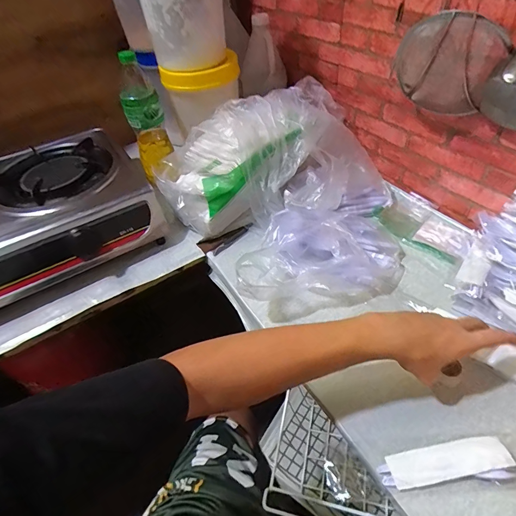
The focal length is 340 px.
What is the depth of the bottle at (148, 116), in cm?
73.2
